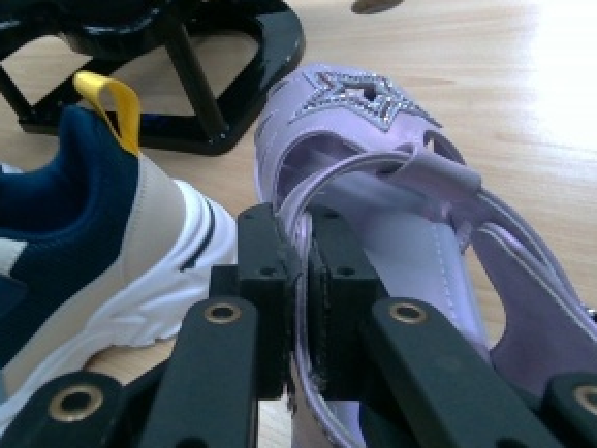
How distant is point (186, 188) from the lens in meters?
0.22

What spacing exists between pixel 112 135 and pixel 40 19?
0.20 m

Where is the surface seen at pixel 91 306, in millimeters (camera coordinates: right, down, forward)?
(-91, 37, 190)

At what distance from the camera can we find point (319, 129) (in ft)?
0.40

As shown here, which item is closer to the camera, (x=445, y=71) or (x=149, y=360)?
(x=149, y=360)

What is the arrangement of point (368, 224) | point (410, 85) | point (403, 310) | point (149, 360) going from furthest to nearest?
point (410, 85), point (149, 360), point (368, 224), point (403, 310)

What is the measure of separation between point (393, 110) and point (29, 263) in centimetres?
14.2

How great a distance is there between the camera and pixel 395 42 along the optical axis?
1.197 ft

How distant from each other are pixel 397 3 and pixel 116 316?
1.202 ft

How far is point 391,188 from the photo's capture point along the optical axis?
0.12 meters

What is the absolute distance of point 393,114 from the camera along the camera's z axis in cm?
12.7

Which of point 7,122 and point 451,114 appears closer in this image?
point 451,114

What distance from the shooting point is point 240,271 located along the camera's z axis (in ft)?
0.26

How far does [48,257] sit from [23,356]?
0.164 feet

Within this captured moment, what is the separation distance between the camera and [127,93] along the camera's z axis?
0.18 metres

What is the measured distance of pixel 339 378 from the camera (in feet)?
0.26

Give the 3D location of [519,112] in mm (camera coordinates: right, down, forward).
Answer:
(128, -65, 276)

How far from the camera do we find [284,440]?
0.584 feet

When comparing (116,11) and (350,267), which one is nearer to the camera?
(350,267)

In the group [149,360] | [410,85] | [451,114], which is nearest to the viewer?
[149,360]

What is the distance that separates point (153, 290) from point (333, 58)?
0.26 m

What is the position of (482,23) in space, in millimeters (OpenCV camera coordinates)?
(138, -152, 353)

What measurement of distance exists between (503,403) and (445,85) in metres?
0.29
